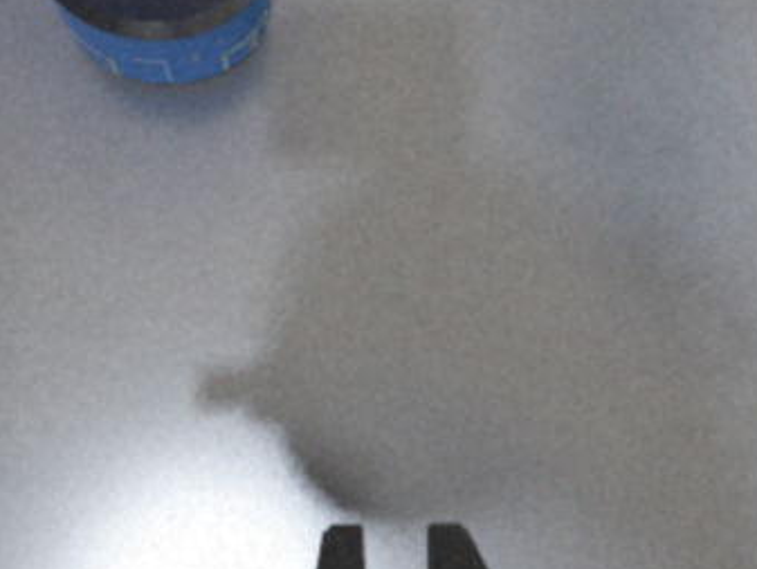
> Give me the fingertip distance to the spot at pixel (317, 318).
9.8cm
> Tell me the sideways offset of the spot at pixel (73, 405) relative to the end effector.
left: 10.1cm
> In the eye-in-hand camera, how far vertically is the spot at pixel (73, 405) from the gripper's approach line?
up: 0.6cm
> If the hand keeps moving straight where it points, how far until the fingertips are level with the spot at pixel (73, 405)?
7.0cm
